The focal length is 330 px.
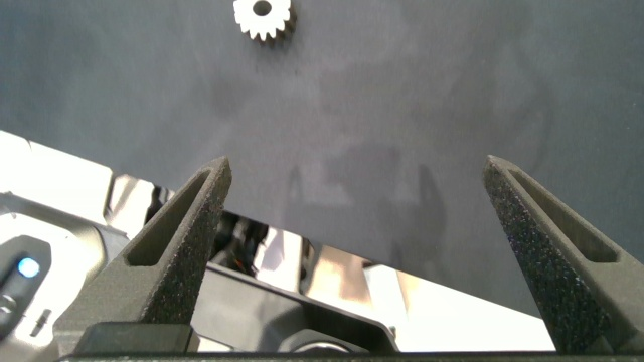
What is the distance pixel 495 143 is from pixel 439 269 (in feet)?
0.364

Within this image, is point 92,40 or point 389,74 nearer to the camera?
point 389,74

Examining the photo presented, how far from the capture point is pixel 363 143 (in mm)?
263

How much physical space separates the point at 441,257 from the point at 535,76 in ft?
0.515

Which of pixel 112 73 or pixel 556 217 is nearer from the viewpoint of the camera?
pixel 556 217

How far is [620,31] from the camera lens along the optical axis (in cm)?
23.5

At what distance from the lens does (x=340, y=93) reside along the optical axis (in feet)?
0.855

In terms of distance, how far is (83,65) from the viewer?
0.281m

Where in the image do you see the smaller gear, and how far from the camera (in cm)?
[264,16], 23.5 cm

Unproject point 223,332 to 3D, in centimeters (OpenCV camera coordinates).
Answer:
(-10.6, 15.5, 33.4)

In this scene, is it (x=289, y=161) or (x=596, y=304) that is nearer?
(x=596, y=304)

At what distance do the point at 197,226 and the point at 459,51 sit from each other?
0.770 ft

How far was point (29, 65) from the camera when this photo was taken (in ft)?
0.937

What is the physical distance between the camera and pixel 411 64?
25.2 cm

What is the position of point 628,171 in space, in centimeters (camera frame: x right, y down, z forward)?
(22.8, -0.8, 24.5)

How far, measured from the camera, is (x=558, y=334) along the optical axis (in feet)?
0.271

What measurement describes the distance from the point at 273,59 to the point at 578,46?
22.9 cm

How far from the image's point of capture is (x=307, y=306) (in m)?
0.323
